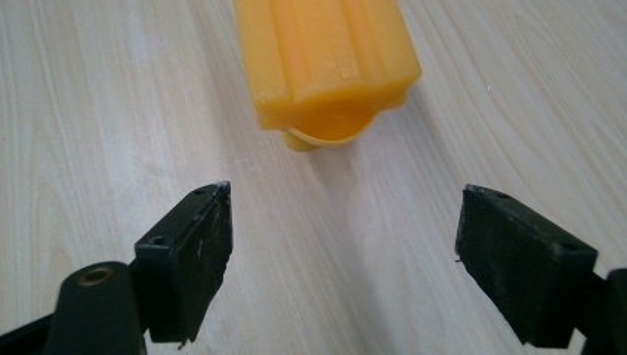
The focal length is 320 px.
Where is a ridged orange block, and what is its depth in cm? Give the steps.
Pixel: (331, 62)
Edge pixels: (247, 75), (420, 75)
Apparent span = 420 - 247 = 173 px
Real span ≈ 7.1 cm
Distance = focal length * real span / apparent span = 320 * 7.1 / 173 = 13.1 cm
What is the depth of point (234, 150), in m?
0.210
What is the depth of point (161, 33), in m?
0.236
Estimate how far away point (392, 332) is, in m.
0.181
